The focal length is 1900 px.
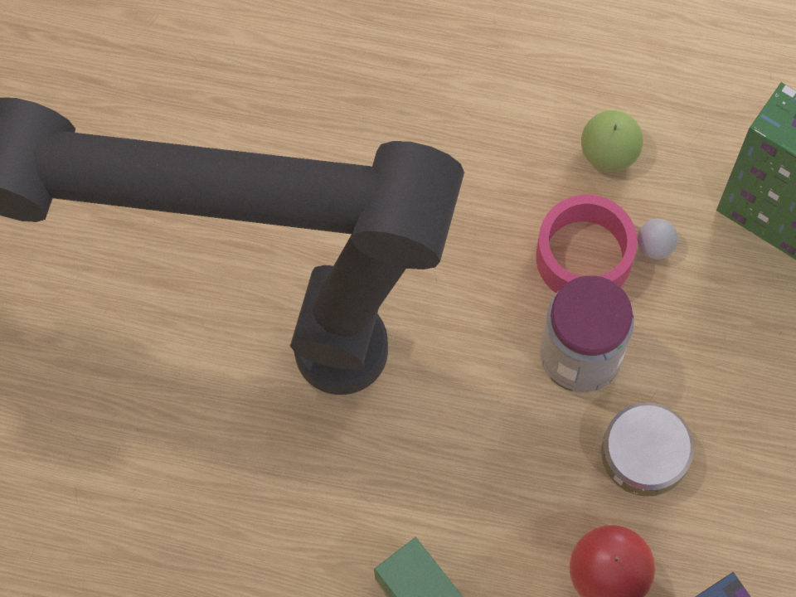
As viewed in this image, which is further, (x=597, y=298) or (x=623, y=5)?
(x=623, y=5)

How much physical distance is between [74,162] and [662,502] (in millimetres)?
674

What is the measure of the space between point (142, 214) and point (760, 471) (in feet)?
2.163

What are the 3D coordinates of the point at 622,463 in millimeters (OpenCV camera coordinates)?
(210, 155, 1783)

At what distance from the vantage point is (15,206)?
1495 millimetres

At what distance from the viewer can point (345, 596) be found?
1780 mm

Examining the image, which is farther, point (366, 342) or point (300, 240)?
point (300, 240)

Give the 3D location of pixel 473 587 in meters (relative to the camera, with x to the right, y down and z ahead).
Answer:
(0.070, 0.271, 1.782)

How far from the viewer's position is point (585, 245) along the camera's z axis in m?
1.892

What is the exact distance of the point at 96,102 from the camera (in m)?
1.949

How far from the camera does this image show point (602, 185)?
191.3 cm

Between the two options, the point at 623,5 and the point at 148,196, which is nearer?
the point at 148,196

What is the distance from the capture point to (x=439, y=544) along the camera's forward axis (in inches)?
70.69

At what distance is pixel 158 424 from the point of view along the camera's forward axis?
72.30 inches

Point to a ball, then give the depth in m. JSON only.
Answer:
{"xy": [657, 239], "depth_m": 1.853}

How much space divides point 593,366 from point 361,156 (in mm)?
345

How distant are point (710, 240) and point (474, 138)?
258 millimetres

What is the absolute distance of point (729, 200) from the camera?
73.36 inches
